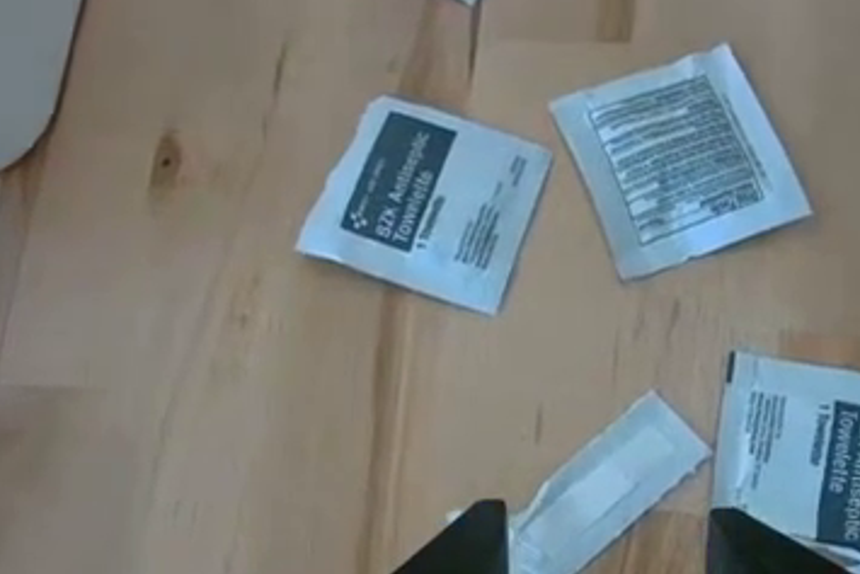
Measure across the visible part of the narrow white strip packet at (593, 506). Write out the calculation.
Real size ≈ 2.2 cm
Edge pixels: (560, 468), (619, 536)
Apparent size = √((619 - 560)² + (536 - 468)²) = 90 px
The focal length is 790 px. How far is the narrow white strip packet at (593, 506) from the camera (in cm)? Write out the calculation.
Depth = focal length × real size / apparent size = 790 × 2.2 / 90 = 19.3 cm
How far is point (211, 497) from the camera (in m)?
0.200
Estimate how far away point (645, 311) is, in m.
0.202
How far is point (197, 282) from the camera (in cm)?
21.1
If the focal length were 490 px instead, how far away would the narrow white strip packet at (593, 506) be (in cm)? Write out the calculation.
Depth = focal length × real size / apparent size = 490 × 2.2 / 90 = 12.0 cm
